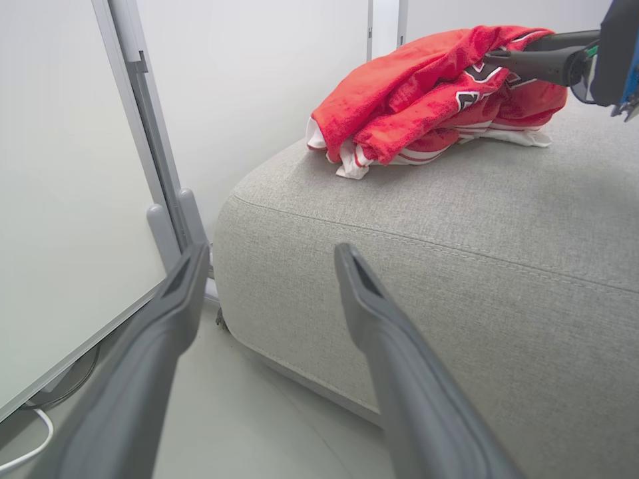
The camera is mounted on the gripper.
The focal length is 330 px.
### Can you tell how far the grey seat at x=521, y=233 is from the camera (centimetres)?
about 27.6 cm

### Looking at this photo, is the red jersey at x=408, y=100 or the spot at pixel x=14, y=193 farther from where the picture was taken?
the spot at pixel x=14, y=193

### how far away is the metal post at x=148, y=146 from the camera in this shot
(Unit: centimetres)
about 57.0 cm

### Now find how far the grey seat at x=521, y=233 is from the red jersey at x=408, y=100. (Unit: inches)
about 6.1 in

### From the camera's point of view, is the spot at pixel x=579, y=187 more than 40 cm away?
no

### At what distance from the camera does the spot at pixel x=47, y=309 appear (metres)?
about 0.465 m

